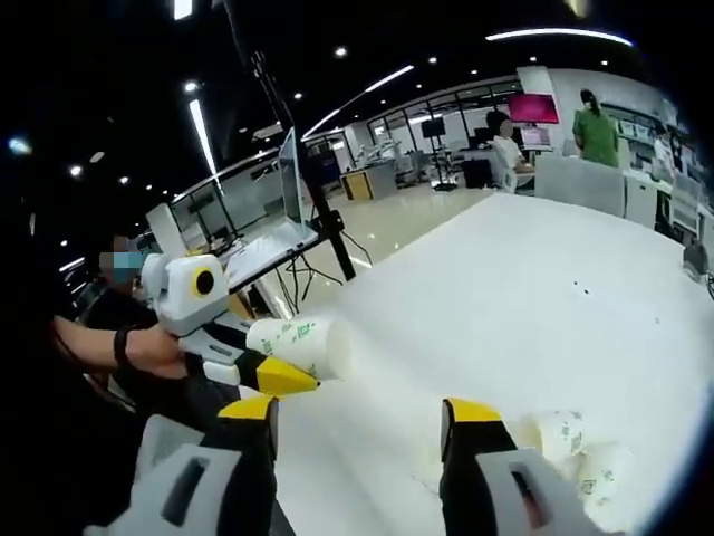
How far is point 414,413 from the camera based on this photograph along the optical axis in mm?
268

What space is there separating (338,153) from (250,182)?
2.49 meters

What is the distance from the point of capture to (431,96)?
13.470 feet

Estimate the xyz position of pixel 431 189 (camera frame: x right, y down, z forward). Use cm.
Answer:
(149.0, -200.4, 434.5)

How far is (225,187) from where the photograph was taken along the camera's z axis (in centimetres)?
466.0

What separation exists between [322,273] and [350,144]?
4.83 m

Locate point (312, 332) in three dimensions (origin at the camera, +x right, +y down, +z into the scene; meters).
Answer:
(-0.035, 0.035, 0.176)

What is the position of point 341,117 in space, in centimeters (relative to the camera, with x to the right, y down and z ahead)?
(-44.5, -455.6, 509.8)

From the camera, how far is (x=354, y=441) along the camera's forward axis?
0.844ft

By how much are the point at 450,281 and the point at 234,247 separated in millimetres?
1774

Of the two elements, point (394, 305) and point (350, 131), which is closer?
point (394, 305)

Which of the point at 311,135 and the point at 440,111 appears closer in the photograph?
the point at 440,111

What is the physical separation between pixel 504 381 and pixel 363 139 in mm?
6816

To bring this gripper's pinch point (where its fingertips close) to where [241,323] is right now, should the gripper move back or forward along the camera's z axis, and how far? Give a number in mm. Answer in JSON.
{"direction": "forward", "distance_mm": 91}

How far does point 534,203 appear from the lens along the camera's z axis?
0.70 metres

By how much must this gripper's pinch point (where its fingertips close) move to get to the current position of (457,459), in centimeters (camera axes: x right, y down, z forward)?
(2.3, 0.5, -6.8)

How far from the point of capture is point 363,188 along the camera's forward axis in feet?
15.45

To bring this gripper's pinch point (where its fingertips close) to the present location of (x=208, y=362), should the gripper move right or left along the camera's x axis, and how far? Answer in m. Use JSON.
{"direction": "left", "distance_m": 0.138}

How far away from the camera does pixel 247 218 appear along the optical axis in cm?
509.0

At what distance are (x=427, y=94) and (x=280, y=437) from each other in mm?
6523

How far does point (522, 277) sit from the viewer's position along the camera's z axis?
40.4cm

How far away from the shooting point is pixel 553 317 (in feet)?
0.97

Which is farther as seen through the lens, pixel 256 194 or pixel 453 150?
pixel 256 194

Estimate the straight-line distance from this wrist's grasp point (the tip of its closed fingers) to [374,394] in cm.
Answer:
21.2

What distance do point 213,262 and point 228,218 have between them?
569.8cm

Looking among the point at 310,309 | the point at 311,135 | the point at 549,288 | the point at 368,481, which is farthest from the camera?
the point at 311,135

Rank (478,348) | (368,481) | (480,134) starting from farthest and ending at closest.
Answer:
(480,134) → (478,348) → (368,481)
